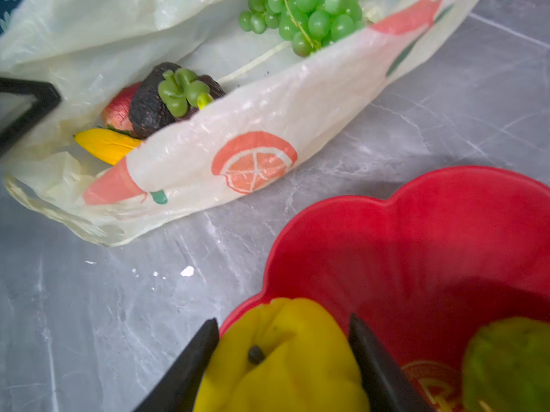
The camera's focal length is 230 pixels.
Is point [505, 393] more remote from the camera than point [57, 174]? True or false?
False
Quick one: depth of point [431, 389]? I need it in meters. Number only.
0.137
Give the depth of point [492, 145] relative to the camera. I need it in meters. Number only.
0.162
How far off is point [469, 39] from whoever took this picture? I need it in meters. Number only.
0.189
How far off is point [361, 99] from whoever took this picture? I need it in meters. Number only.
0.123
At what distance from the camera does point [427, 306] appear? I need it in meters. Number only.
0.148
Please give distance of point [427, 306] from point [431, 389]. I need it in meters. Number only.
0.043
